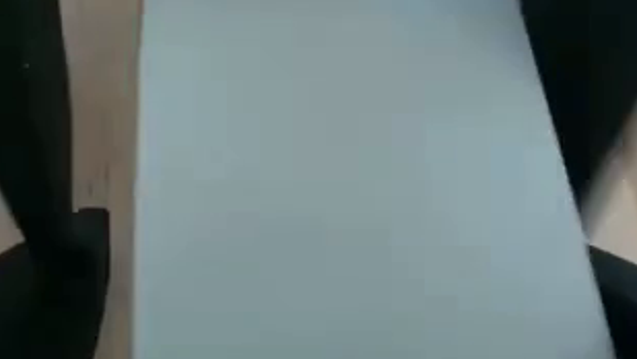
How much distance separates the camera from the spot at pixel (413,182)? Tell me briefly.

Roughly 3.1 in.

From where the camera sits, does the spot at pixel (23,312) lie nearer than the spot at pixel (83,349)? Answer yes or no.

Yes.

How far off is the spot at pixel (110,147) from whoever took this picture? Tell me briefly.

Looks like 4.9 in.

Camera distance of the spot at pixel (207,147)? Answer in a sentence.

The camera is 3.0 in from the spot at pixel (207,147).

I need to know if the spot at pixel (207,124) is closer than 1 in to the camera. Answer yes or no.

No.

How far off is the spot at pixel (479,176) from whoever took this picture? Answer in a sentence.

The camera is 3.2 in from the spot at pixel (479,176).

